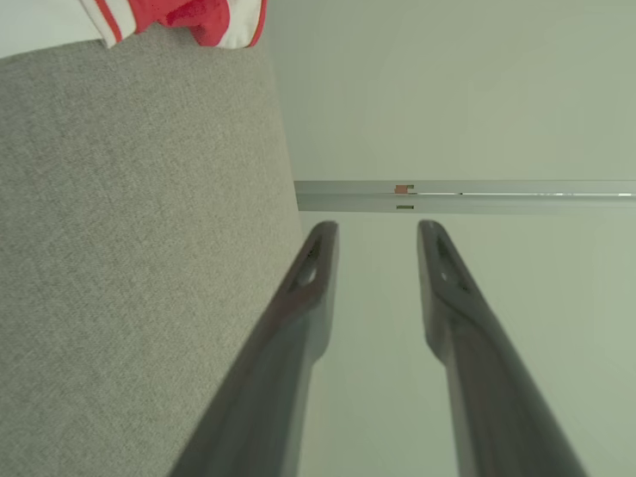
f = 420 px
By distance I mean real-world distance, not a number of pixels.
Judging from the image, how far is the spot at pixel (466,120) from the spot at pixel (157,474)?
66.9 centimeters
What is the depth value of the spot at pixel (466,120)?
70.5 centimeters
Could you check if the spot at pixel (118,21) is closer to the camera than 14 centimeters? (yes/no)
No
